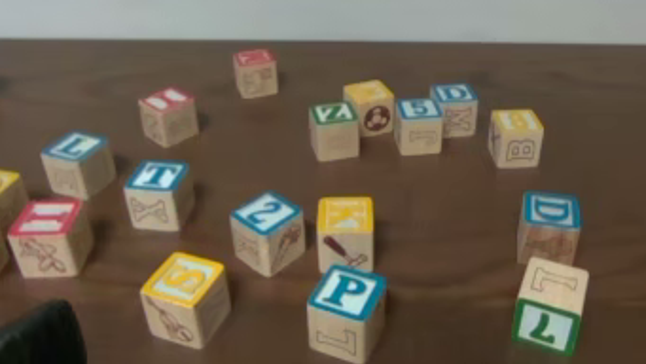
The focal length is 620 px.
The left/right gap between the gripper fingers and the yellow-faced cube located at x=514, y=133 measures 9 centimetres to the right.
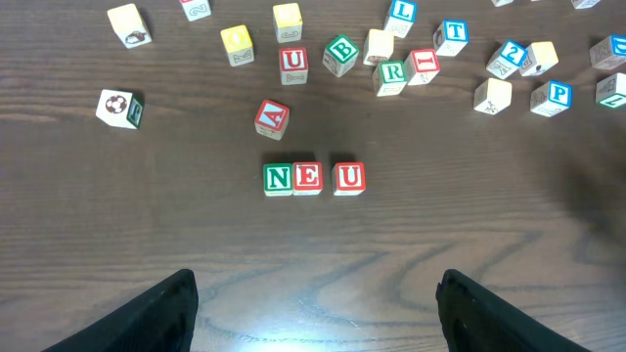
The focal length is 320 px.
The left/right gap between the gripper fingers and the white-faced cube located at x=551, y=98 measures 29 centimetres to the right.
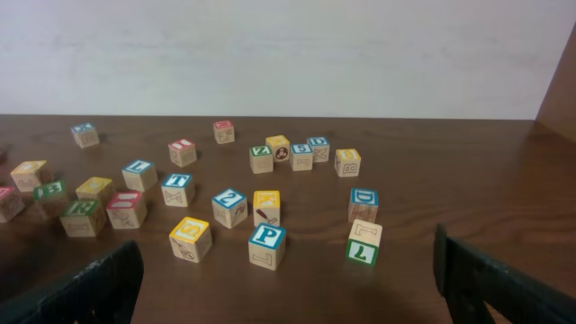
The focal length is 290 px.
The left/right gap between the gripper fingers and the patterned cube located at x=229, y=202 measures 7 centimetres to the left.
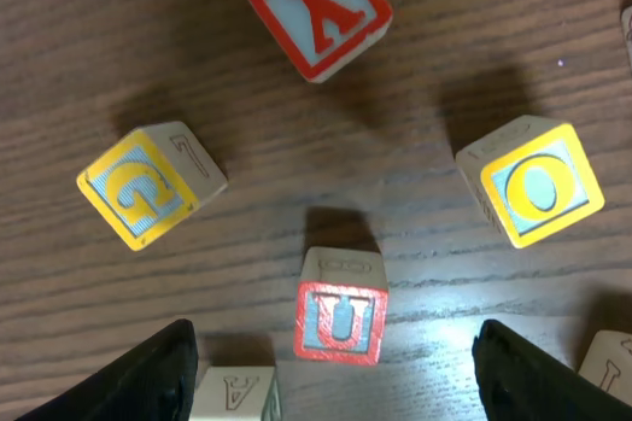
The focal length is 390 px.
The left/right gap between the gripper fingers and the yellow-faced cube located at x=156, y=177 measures 5 centimetres to the left.
